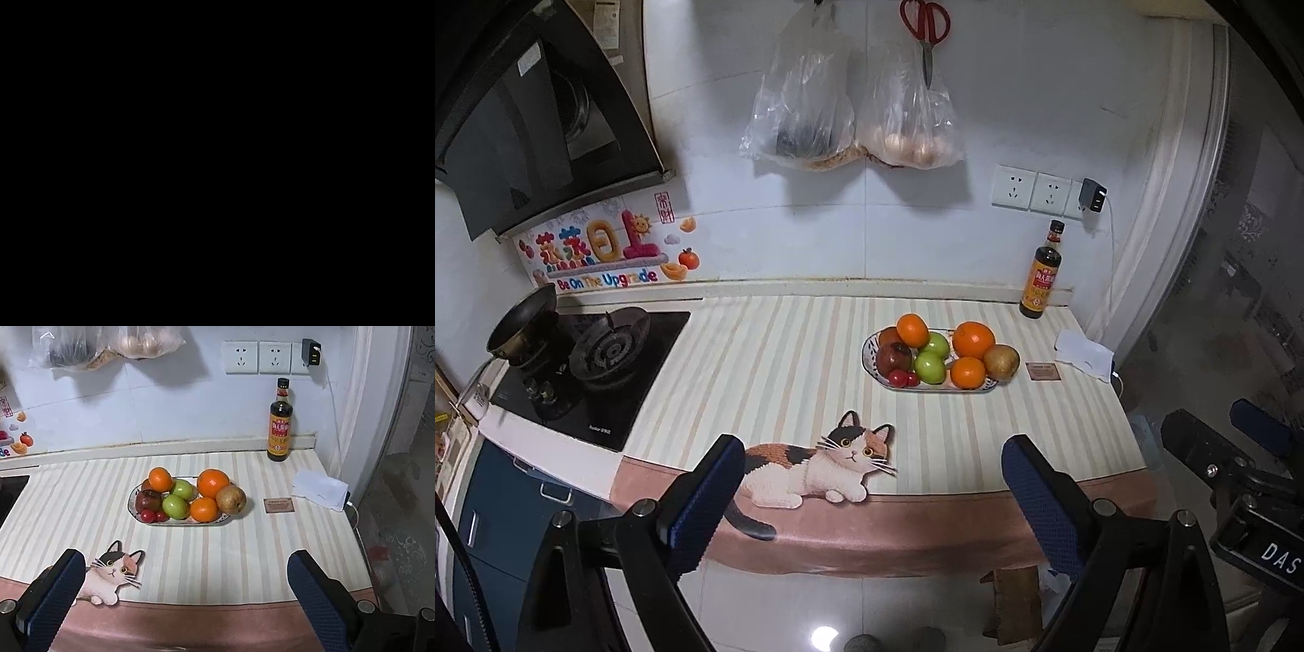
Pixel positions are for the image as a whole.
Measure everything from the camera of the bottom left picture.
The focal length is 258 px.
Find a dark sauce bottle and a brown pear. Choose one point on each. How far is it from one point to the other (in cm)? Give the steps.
Dark sauce bottle: pixel (279, 421), depth ≈ 65.0 cm
Brown pear: pixel (230, 499), depth ≈ 53.7 cm
Gap in the image plane ≈ 25.2 cm
Depth gap = 65.0 - 53.7 = 11.3 cm
Distance = sqrt(gap in the image plane^2 + depth gap^2) = sqrt(25.2^2 + 11.3^2) = 27.6 cm
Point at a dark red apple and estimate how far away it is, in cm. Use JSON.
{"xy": [148, 500], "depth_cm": 58.6}
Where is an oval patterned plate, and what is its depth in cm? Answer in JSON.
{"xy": [182, 523], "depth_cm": 59.3}
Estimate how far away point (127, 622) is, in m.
0.435
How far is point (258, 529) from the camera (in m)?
0.567
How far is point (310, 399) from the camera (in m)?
0.665
